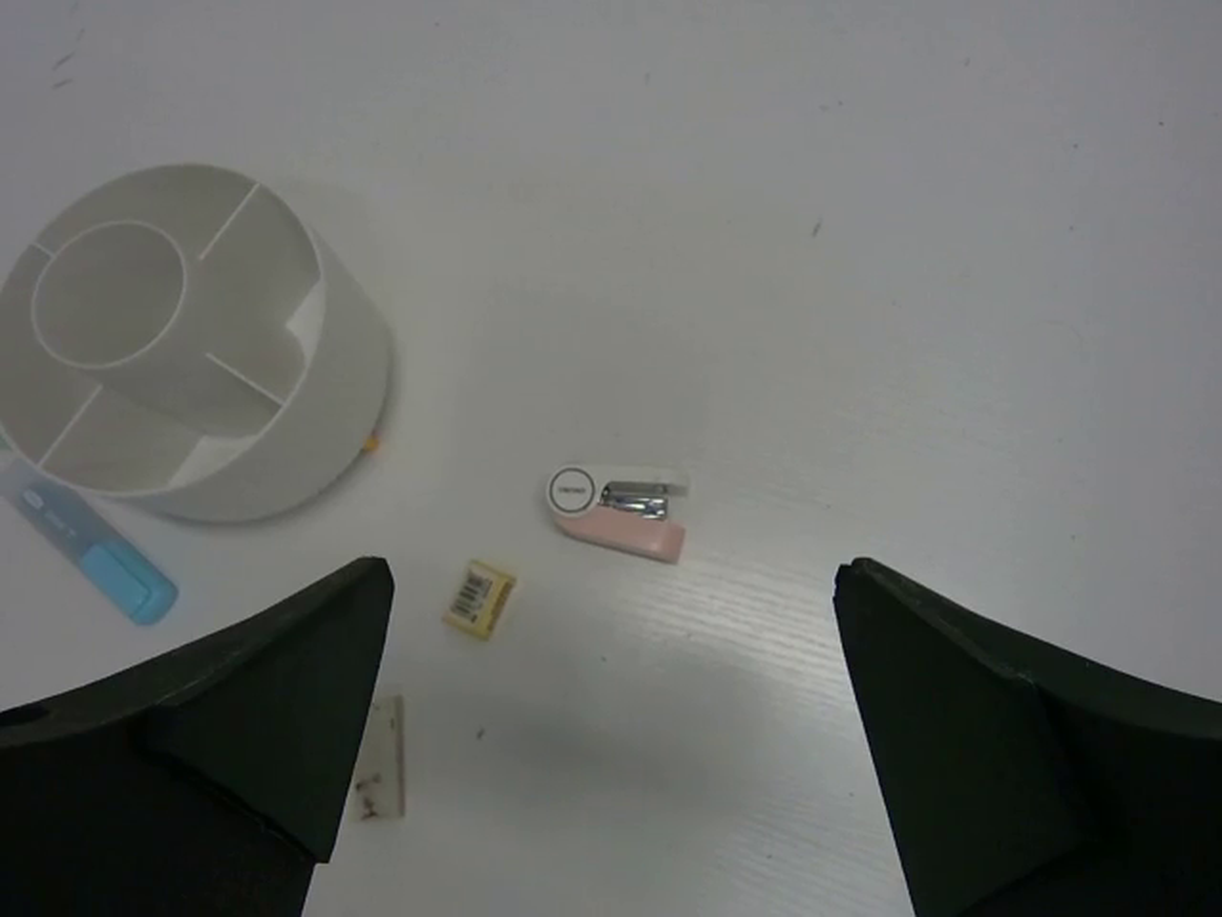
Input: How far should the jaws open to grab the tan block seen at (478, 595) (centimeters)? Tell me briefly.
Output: Just about 2.4 centimetres.
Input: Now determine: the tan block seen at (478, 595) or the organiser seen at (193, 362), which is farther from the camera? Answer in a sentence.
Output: The tan block is further away.
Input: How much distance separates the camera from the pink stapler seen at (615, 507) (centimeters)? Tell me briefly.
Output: About 34.5 centimetres from the camera.
